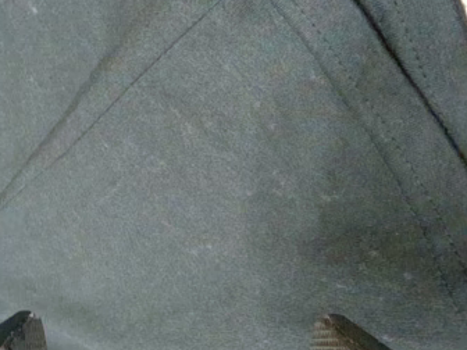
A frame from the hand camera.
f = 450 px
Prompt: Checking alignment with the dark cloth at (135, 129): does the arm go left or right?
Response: Relative to the gripper, the dark cloth at (135, 129) is on the left.

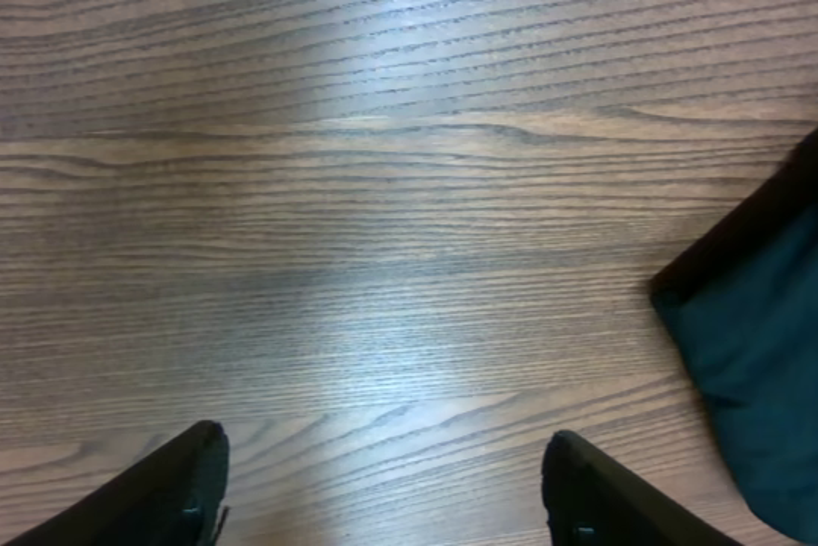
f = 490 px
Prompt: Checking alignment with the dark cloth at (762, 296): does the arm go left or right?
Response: Relative to the gripper, the dark cloth at (762, 296) is on the right.

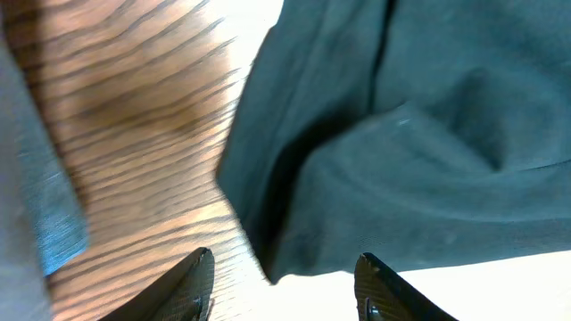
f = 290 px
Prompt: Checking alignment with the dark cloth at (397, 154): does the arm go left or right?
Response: Relative to the gripper, the dark cloth at (397, 154) is on the right.

